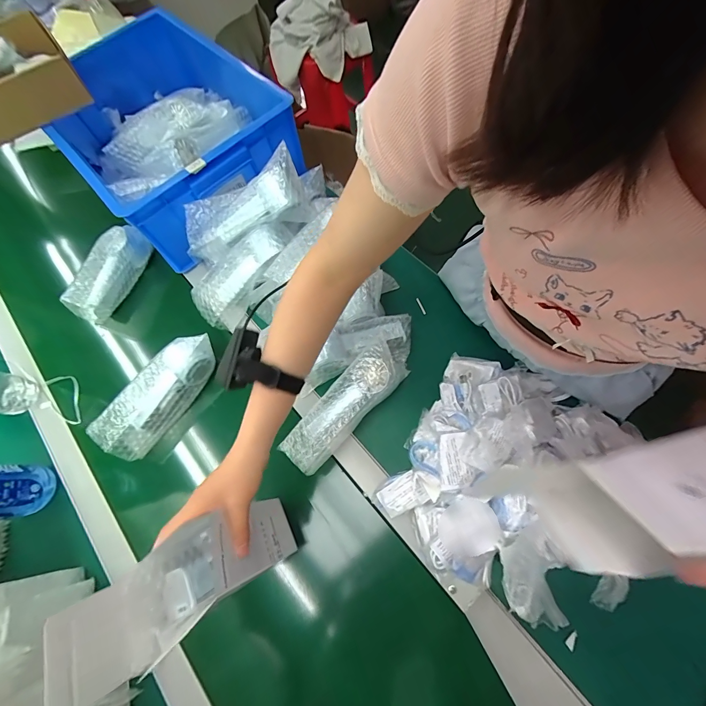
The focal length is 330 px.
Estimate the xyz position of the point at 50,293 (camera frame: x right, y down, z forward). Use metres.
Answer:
(-1.165, -0.230, 1.289)

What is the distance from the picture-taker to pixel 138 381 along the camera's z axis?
509 millimetres

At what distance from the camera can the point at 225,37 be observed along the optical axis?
4.727ft

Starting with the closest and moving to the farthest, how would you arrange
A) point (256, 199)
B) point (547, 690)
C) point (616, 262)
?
1. point (616, 262)
2. point (547, 690)
3. point (256, 199)

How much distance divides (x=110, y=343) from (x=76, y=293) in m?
0.442

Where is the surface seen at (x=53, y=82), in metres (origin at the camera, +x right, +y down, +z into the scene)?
(-0.481, -0.435, 0.537)

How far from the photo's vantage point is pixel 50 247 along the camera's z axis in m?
1.171

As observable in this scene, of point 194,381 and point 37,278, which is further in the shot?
point 37,278

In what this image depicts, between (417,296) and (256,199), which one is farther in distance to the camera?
(417,296)

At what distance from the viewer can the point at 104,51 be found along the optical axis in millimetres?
682

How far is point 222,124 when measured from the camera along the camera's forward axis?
2.083 feet

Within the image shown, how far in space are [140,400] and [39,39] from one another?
2.279ft

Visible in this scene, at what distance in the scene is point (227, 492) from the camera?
0.339 meters

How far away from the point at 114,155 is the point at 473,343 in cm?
77.0

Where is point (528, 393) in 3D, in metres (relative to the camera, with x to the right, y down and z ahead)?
(0.248, 0.058, 0.473)

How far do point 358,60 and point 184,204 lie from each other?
1.040m

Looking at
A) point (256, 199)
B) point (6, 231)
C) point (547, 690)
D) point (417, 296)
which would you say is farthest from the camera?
point (6, 231)

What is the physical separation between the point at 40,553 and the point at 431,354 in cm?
70.4

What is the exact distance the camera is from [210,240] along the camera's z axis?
1.775ft

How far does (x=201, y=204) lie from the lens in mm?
547

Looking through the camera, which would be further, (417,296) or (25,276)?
(25,276)

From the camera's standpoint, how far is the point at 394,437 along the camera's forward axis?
582mm

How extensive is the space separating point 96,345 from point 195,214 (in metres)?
1.301
